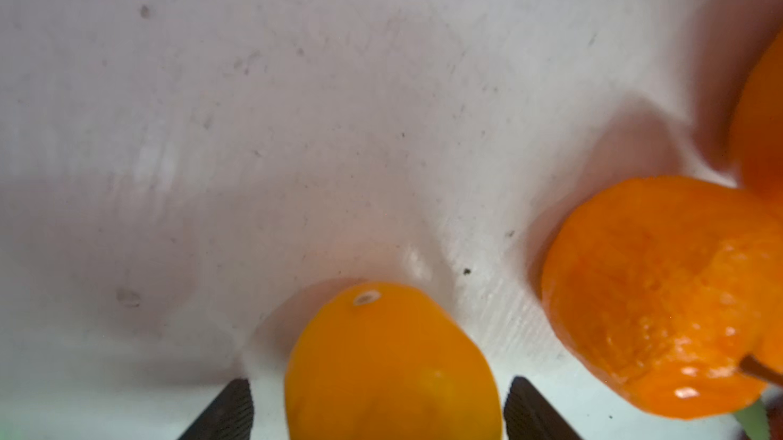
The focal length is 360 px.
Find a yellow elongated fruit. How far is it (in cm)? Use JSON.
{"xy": [393, 403], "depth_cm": 6.9}
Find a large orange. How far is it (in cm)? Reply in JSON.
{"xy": [680, 283], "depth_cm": 7.4}
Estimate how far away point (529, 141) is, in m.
0.09
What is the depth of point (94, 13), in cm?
6.6
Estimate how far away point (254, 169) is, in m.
0.08
